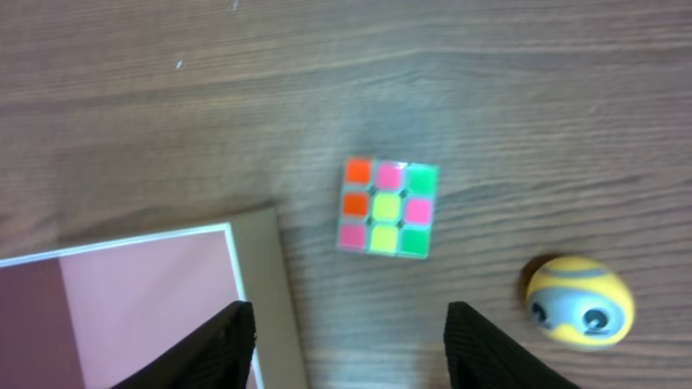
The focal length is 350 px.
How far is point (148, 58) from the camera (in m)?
0.275
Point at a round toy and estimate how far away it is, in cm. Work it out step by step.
Pixel: (580, 302)
Edge pixels: (548, 336), (612, 272)
Span in the image = √((612 − 548)² + (336 − 272)²) = 91 px
Actual span ≈ 5.6 cm
Distance = focal length × actual span ÷ span in the image = 350 × 5.6 ÷ 91 = 21.5 cm
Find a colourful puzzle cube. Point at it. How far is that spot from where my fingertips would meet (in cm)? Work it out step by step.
Where the fingertips would meet: pixel (342, 321), depth ≈ 9.5 cm
Colourful puzzle cube: pixel (387, 190), depth ≈ 20.9 cm
Forward = object depth − fingertip depth = 20.9 − 9.5 = 11.4 cm
Right of the fingertips ≈ 2.7 cm
Down from the fingertips ≈ -3.6 cm
Total distance = √(forward² + right² + down²) = √(11.4² + 2.7² + (-3.6)²) = 12.3 cm
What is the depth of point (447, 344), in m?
0.094
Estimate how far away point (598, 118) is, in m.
0.251
